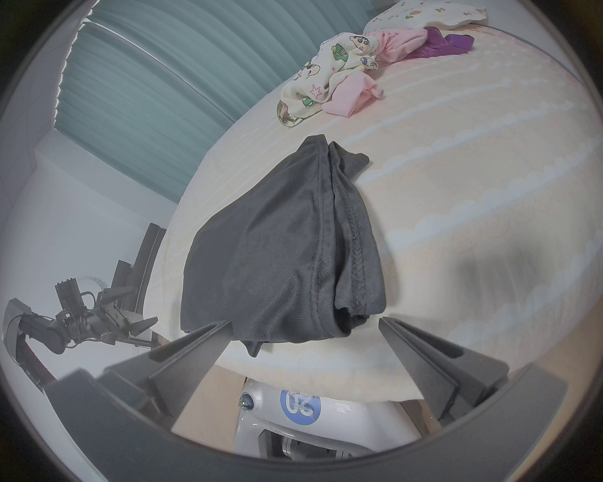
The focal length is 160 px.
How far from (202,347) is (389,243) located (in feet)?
0.444

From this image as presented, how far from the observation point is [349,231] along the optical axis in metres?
0.117

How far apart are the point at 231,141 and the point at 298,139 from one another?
0.603m

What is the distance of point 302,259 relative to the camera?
0.440ft

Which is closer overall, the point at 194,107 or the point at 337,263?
the point at 337,263

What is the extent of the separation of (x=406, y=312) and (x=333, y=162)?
0.152 metres

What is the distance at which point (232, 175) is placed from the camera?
0.401 metres

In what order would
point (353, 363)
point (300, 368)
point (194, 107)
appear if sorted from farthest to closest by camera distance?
point (194, 107) → point (300, 368) → point (353, 363)

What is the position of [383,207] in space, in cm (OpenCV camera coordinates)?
(7.0, -2.9, 12.8)

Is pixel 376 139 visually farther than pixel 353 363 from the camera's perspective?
Yes

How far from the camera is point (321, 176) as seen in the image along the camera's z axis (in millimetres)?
163

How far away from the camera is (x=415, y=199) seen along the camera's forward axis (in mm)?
113

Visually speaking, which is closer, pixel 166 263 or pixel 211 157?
pixel 166 263

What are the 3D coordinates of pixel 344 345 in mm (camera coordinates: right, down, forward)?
(32, 74, 103)

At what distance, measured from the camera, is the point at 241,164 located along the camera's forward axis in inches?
15.56

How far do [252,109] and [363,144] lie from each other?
3.691 ft

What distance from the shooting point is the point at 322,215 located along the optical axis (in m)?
0.138

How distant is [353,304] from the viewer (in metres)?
0.092

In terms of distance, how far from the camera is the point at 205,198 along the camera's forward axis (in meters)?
0.489

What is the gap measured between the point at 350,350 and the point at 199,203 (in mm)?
608

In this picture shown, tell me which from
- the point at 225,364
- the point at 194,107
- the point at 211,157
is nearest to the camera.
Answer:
the point at 225,364

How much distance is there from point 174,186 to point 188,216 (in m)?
1.958

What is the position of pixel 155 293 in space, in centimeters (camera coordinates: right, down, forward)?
(-58.0, 20.8, 49.8)
